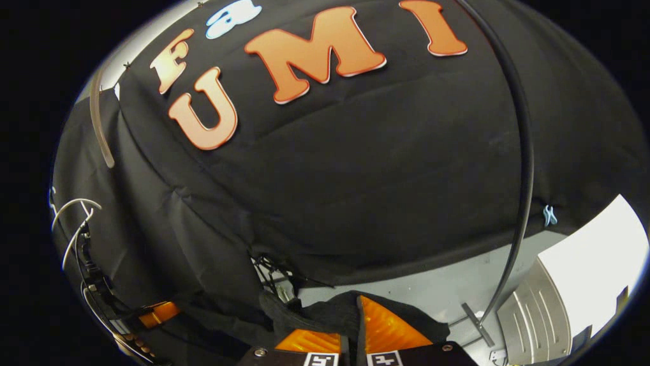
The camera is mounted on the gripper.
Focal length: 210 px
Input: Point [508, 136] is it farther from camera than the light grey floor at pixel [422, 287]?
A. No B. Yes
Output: A. No
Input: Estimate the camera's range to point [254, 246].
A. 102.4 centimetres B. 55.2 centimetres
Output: A. 102.4 centimetres
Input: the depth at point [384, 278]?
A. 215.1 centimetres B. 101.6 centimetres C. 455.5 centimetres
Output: B. 101.6 centimetres
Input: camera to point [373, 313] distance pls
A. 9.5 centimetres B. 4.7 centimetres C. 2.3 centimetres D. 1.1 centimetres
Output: A. 9.5 centimetres
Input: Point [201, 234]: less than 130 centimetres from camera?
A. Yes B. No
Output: A. Yes
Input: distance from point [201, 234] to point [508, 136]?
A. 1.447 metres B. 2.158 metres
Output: A. 1.447 metres
